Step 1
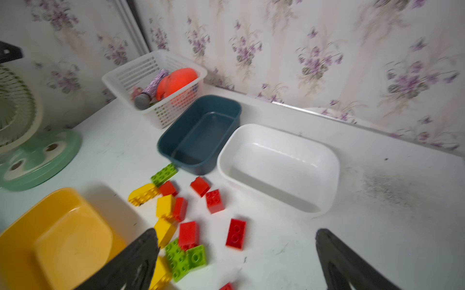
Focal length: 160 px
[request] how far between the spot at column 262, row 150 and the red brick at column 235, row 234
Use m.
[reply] Roughly 0.213 m.
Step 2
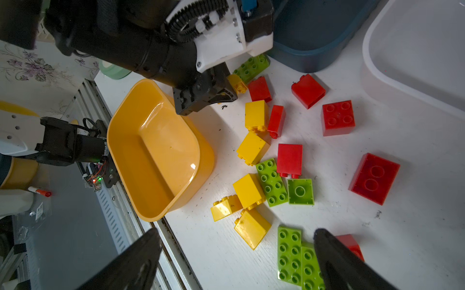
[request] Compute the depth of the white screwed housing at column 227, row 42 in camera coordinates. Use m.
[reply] Roughly 0.172 m.
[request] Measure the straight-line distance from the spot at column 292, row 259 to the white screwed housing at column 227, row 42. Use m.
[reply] Roughly 0.265 m.
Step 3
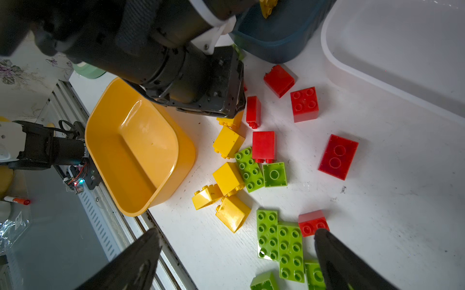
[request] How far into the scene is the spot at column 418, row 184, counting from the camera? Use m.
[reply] Roughly 0.195 m.
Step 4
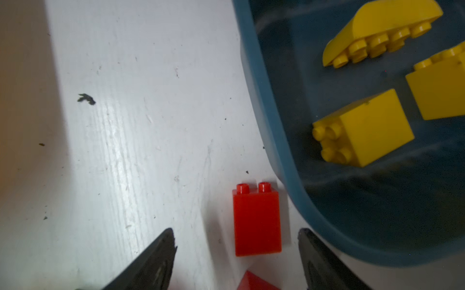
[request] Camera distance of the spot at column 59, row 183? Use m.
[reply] Roughly 0.119 m.
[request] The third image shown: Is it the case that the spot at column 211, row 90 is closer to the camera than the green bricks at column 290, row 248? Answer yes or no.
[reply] Yes.
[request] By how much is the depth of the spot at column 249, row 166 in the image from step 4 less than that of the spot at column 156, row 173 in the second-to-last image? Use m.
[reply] 0.210 m.
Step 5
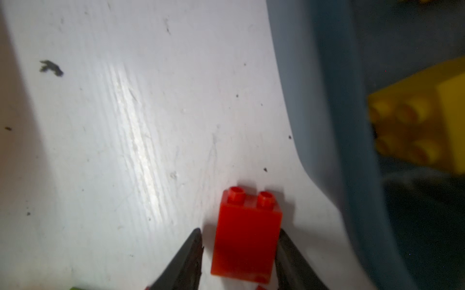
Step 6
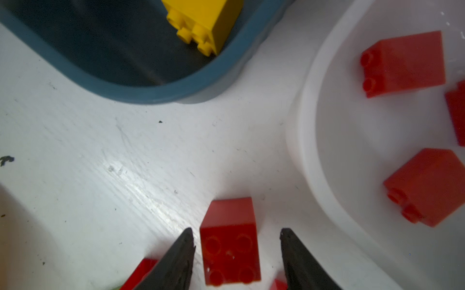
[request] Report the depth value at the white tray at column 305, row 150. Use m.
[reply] Roughly 0.063 m.
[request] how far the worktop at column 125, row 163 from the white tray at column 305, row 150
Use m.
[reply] Roughly 0.132 m.
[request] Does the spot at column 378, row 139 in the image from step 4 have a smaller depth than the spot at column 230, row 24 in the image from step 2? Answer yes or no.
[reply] Yes.
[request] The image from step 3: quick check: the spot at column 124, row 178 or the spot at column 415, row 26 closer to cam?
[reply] The spot at column 415, row 26.
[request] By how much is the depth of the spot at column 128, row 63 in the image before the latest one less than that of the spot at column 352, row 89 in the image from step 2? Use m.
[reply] 0.142 m.
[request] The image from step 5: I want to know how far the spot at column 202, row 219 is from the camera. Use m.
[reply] Roughly 0.101 m.
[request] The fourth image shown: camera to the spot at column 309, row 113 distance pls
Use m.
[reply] Roughly 0.131 m.
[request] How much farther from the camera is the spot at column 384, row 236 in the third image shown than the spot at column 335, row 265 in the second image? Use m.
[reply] 0.123 m.
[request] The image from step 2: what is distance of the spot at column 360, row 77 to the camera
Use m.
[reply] Roughly 0.230 m.
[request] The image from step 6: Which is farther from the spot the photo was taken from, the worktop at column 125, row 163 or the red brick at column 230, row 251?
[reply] The worktop.
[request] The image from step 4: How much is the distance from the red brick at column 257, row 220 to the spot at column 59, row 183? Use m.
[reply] Roughly 0.147 m.
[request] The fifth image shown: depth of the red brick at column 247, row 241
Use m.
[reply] Roughly 0.082 m.
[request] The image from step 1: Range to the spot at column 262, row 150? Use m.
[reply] Roughly 0.453 m.
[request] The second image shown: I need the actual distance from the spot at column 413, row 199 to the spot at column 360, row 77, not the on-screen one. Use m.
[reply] Roughly 0.157 m.
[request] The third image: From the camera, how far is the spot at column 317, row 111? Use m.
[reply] Roughly 0.219 m.
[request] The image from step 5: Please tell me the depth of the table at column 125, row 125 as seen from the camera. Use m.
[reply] Roughly 0.095 m.
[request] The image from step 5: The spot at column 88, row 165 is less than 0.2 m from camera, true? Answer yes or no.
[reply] Yes.
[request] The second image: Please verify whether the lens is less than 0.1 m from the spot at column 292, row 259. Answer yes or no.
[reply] No.
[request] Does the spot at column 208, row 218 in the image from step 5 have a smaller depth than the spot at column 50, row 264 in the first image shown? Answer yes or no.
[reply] Yes.
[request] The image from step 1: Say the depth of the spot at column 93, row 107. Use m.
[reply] Roughly 0.700 m.
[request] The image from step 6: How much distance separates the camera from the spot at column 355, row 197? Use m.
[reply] Roughly 0.125 m.
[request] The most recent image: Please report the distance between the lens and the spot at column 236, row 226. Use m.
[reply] Roughly 0.088 m.
